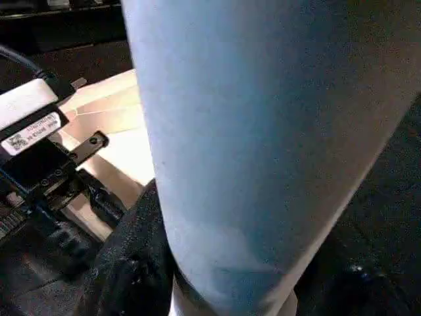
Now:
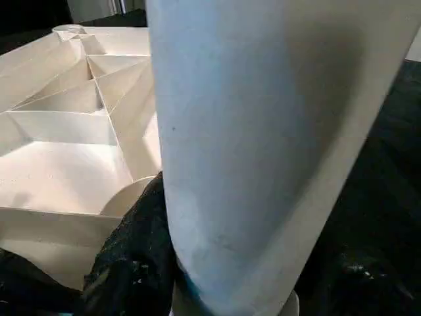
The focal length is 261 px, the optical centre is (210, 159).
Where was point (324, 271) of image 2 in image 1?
on the gripper
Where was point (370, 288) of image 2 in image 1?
on the gripper
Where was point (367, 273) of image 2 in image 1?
on the gripper
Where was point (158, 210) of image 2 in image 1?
on the gripper
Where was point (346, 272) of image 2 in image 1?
on the gripper
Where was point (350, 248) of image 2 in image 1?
on the gripper
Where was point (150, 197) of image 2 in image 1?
on the gripper
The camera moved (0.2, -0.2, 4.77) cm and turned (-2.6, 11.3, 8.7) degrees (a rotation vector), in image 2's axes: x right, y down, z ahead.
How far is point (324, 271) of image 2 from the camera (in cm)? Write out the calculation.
Match in image 1: it moves with the camera, so can't triangulate
Depth by eye ~ 7.2 cm
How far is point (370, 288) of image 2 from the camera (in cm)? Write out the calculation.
Match in image 1: it moves with the camera, so can't triangulate
Depth by eye ~ 6.1 cm
